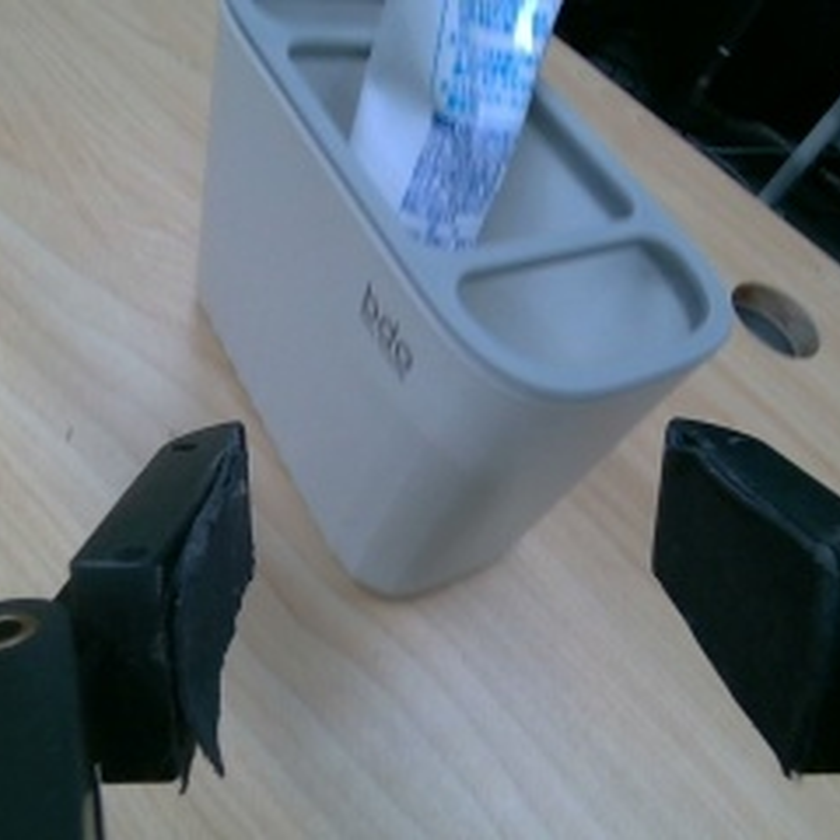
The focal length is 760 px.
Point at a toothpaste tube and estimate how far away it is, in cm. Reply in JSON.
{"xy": [460, 47], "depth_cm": 18.0}
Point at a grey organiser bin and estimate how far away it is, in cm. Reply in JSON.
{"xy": [449, 372], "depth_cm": 15.2}
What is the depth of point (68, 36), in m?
0.339
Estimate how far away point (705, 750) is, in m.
0.233
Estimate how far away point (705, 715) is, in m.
0.240
